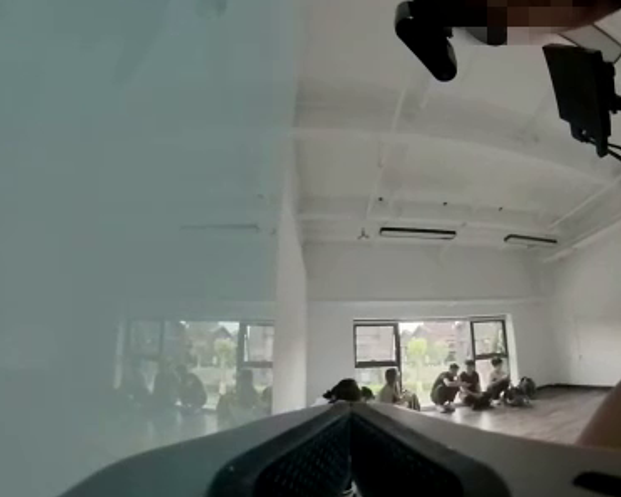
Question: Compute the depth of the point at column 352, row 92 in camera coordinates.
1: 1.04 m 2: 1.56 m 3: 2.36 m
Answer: 3

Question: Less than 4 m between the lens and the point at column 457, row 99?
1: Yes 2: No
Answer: 1

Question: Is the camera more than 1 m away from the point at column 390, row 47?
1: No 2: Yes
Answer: 2

